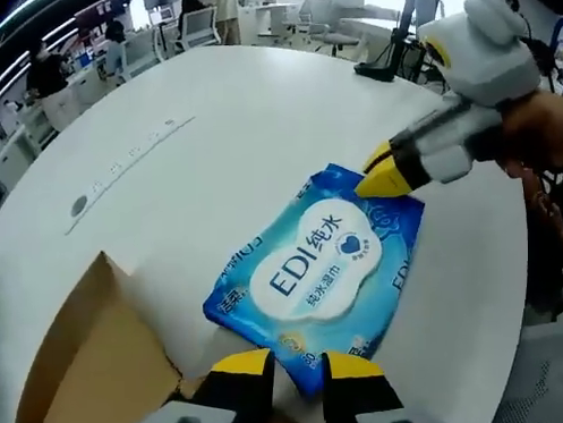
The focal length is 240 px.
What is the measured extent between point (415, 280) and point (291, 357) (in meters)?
0.137

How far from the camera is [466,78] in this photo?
0.333 feet

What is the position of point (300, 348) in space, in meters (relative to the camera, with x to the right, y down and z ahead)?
(0.011, 0.086, 0.132)

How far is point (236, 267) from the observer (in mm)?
170

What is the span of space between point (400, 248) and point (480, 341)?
5.47 inches

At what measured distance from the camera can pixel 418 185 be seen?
156mm

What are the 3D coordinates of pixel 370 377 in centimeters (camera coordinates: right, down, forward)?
(3.6, 6.7, 7.5)

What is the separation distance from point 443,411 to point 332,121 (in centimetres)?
38.7

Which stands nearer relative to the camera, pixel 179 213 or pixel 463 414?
pixel 463 414

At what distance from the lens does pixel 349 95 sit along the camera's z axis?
405 mm

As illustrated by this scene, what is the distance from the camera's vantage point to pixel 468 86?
105mm

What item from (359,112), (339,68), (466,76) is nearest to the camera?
(466,76)

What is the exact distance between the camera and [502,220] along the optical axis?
22.5 centimetres

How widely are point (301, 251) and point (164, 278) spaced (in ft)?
0.449

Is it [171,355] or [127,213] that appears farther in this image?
[127,213]

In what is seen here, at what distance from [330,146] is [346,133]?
4.5 cm

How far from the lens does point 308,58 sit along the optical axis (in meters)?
0.562

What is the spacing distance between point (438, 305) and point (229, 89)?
0.506 m

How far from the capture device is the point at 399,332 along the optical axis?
6.41 inches

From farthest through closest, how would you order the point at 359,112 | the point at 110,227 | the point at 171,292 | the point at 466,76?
1. the point at 359,112
2. the point at 110,227
3. the point at 171,292
4. the point at 466,76

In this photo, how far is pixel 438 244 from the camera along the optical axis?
210 millimetres

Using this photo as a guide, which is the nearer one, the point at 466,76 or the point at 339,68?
the point at 466,76

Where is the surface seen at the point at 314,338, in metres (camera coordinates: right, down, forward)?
(0.020, 0.080, 0.136)
